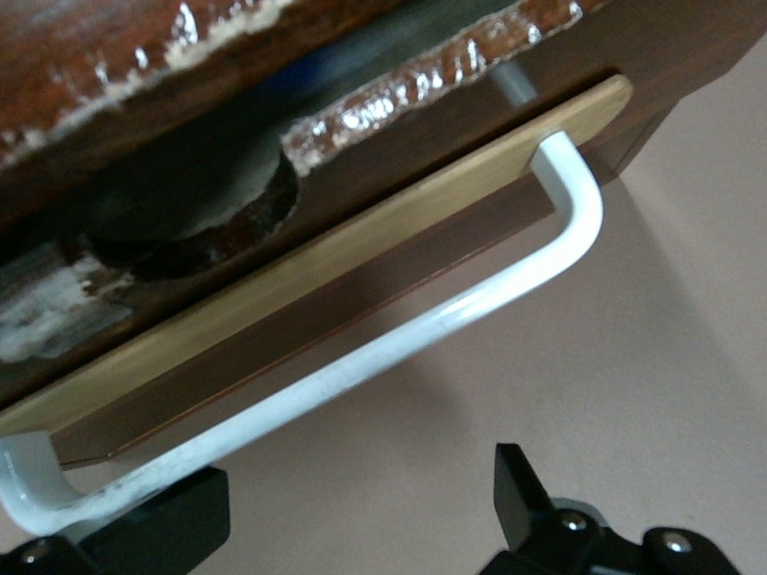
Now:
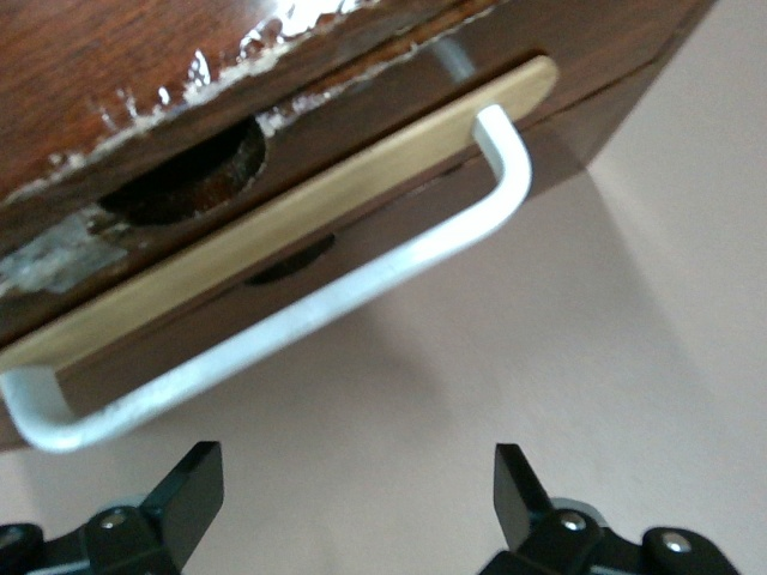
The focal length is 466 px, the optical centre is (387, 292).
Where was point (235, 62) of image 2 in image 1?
[228, 15]
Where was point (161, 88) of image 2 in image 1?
[138, 49]
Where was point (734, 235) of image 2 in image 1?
out of view
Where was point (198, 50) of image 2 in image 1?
[183, 4]
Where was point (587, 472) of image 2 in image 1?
[632, 507]
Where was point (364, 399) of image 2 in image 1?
[384, 425]
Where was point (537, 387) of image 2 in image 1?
[572, 411]
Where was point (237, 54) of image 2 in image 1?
[231, 5]
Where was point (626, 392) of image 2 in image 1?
[672, 416]
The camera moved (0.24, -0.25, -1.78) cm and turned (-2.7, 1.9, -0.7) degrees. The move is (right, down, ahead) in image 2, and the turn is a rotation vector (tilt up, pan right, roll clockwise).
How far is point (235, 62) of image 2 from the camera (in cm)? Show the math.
Match in image 1: (228, 15)
Lens distortion: small
With the camera's turn undone = (228, 15) rotated by (2.7, -1.9, 0.7) degrees = (209, -21)
Shift in y = -21 - 62 = -83 px
Pixels from centre = -21 - 292 = -313 px
Depth = (focal length × move down - pixels from centre × move ahead) / shift = (466 × (-0.25) - (-313) × (-1.78)) / (-83) = (-116.5 - 557.14) / (-83) = -673.64 / (-83) = 8.1 cm
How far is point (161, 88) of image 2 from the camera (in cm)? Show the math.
Match in image 1: (138, 49)
Lens distortion: small
With the camera's turn undone = (138, 49) rotated by (2.7, -1.9, 0.7) degrees = (114, 12)
Shift in y = 12 - 88 = -76 px
Pixels from centre = 12 - 292 = -280 px
Depth = (focal length × move down - pixels from centre × move ahead) / shift = (466 × (-0.25) - (-280) × (-1.78)) / (-76) = (-116.5 - 498.4) / (-76) = -614.9 / (-76) = 8.1 cm
